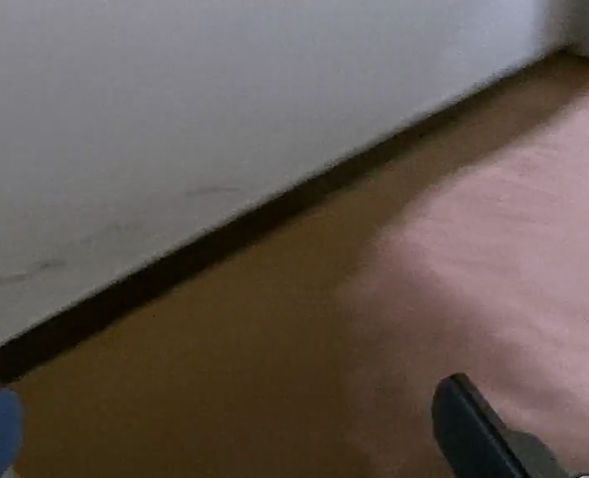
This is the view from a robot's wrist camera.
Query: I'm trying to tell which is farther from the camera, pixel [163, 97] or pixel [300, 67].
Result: Pixel [300, 67]
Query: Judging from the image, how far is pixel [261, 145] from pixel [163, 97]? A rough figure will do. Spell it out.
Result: Twelve inches
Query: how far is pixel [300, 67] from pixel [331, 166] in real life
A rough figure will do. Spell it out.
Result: Thirteen inches
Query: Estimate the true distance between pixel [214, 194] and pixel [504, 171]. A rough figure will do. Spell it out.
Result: Twenty-six inches
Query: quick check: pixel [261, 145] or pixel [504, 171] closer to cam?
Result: Pixel [504, 171]
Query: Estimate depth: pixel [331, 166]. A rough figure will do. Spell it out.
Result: Fifty-two inches
